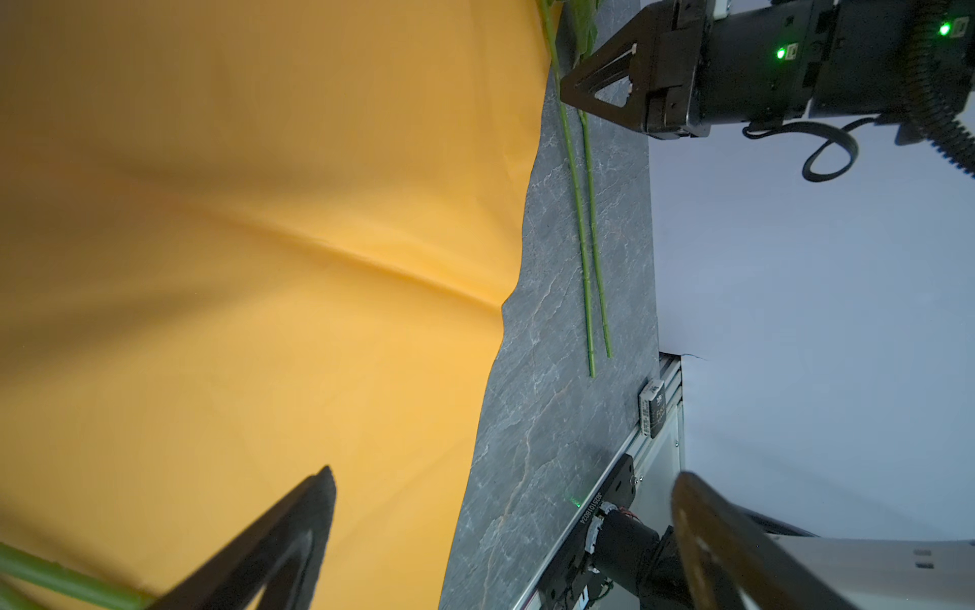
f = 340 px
- L/R offset from the gripper to the stem at x=577, y=191: 8.4 cm right
- Hand cam up/down from the gripper's centerline for the stem at x=577, y=191: up
